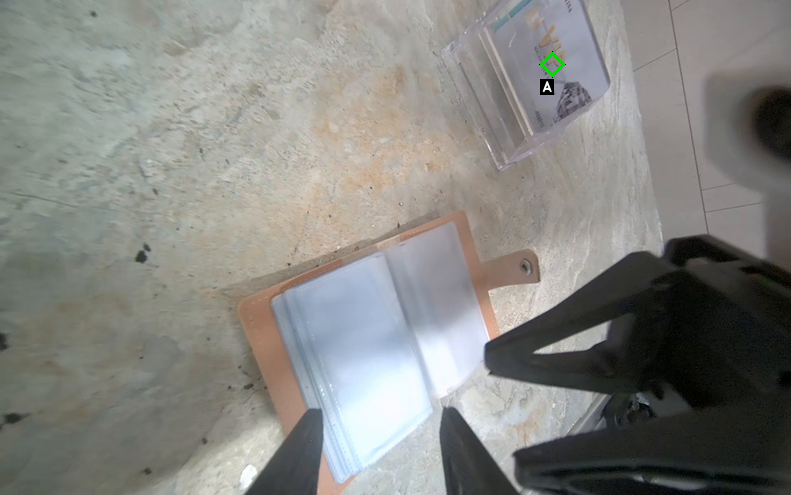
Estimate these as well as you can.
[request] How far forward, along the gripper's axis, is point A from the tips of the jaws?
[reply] 20.4 centimeters
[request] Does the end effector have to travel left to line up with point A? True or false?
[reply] false
